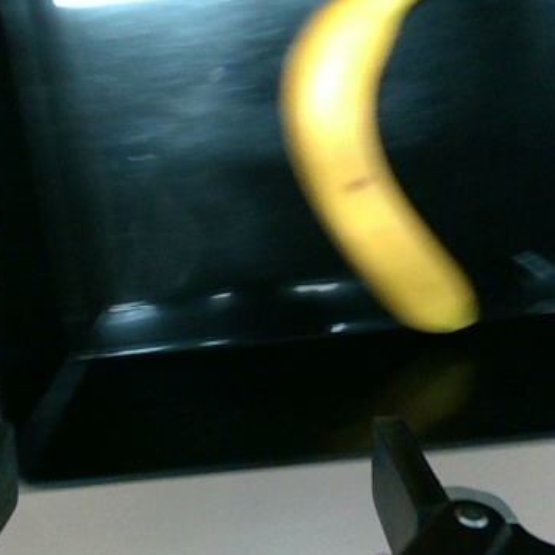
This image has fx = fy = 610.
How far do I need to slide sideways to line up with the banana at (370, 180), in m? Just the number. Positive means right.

+0.074

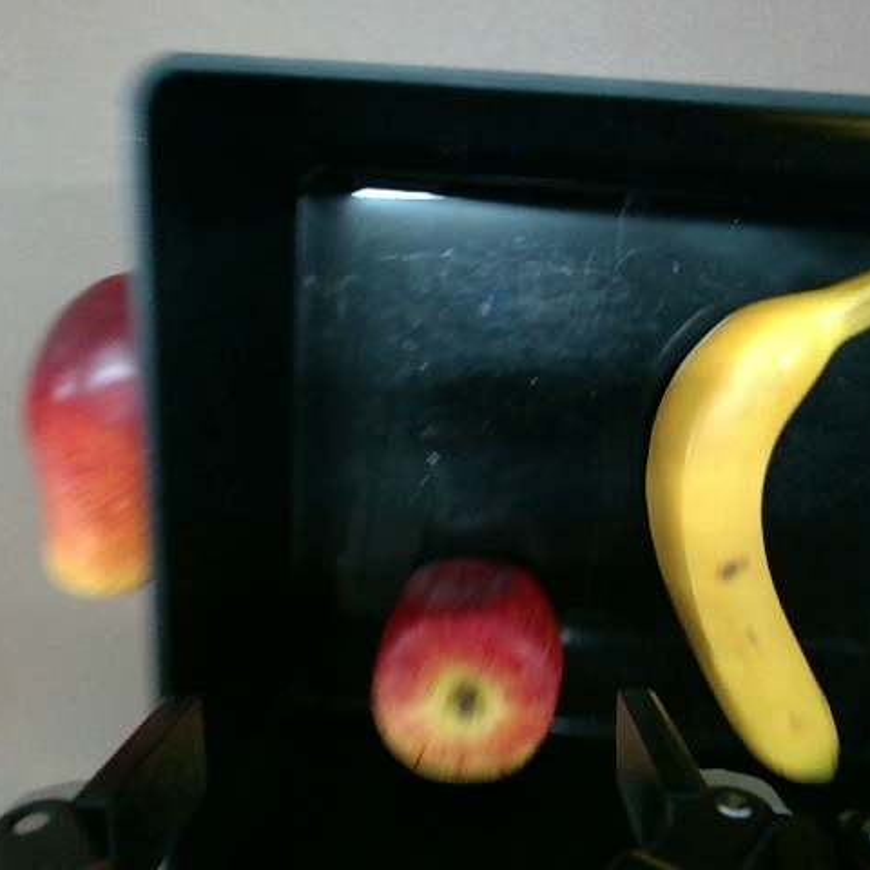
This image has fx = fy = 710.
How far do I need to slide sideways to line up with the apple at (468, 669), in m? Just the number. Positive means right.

+0.013

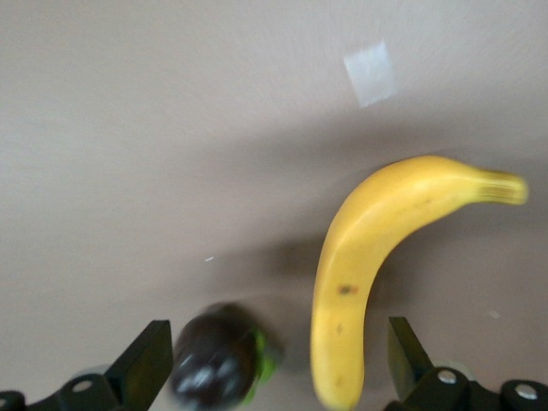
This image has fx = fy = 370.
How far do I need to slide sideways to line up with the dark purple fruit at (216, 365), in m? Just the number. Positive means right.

-0.044

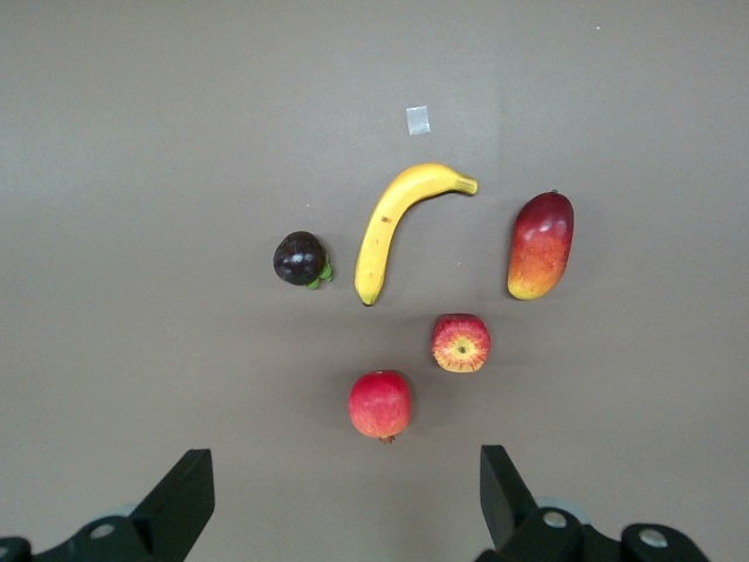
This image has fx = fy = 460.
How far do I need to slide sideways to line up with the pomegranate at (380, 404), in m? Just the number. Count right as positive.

+0.013

